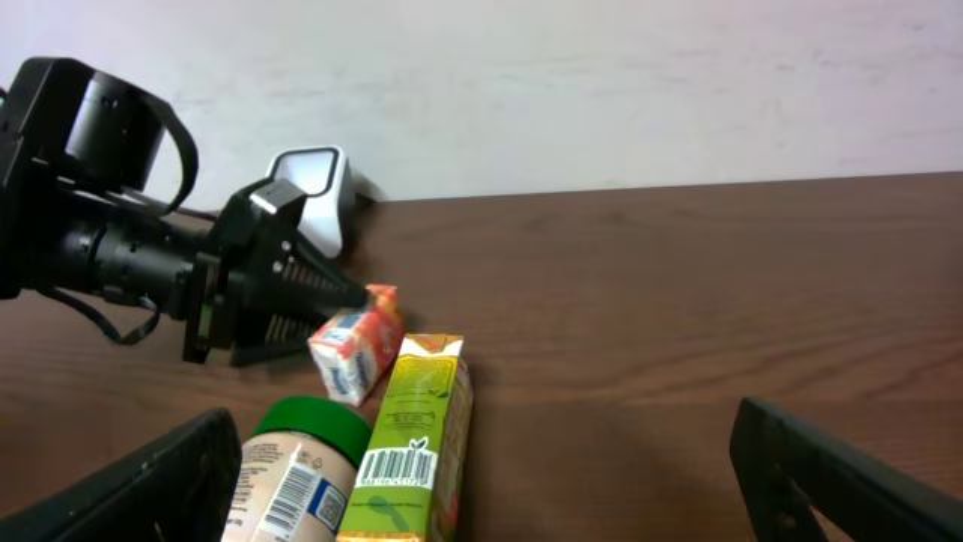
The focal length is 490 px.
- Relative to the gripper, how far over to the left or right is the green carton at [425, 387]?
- left 2.8 centimetres
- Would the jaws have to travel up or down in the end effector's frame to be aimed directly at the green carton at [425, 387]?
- down
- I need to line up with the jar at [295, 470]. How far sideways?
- left 8.0 centimetres
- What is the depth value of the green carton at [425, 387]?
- 25.9 centimetres
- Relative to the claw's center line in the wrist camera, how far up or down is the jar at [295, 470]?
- down 9.8 centimetres
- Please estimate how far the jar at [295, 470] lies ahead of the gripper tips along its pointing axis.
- 8.5 centimetres
